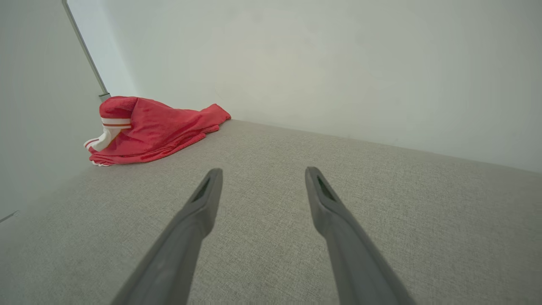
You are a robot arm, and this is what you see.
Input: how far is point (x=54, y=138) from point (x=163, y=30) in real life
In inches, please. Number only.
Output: 24.3
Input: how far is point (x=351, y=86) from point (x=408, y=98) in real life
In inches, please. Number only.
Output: 4.8
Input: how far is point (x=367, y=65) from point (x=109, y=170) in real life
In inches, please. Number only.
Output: 22.2
